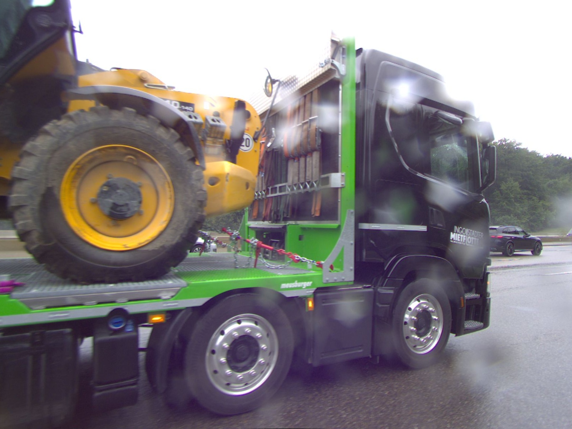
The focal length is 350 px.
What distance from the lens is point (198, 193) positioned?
10.0 ft

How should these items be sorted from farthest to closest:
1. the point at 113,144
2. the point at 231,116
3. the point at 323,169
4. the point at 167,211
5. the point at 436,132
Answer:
the point at 436,132 → the point at 231,116 → the point at 323,169 → the point at 167,211 → the point at 113,144

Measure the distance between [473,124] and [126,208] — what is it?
11.3ft

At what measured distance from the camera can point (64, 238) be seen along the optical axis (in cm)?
233

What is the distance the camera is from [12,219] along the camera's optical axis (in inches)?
83.6

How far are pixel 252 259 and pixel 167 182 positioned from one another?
146cm

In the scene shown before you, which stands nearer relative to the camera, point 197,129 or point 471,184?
point 197,129

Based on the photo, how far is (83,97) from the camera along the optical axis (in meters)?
2.61

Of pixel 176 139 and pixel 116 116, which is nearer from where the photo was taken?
pixel 116 116

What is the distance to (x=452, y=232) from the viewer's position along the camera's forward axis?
12.8 ft

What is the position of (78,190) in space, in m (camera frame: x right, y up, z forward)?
(-1.36, 0.16, 2.34)

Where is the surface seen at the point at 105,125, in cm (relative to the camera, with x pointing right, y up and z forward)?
(-119, 57, 235)

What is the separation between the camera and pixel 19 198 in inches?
87.4

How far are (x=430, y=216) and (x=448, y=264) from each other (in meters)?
0.62

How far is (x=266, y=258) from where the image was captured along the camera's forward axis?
3.12 m

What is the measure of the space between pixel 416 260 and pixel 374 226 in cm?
61

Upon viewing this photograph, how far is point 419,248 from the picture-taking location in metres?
3.35

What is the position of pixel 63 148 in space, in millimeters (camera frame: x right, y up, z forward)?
(-1456, 415, 2330)

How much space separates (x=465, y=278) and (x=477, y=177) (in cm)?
115

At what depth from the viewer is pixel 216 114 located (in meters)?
3.43

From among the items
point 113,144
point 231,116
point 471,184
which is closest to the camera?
point 113,144

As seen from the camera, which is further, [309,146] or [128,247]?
[309,146]

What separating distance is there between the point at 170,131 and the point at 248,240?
5.27ft
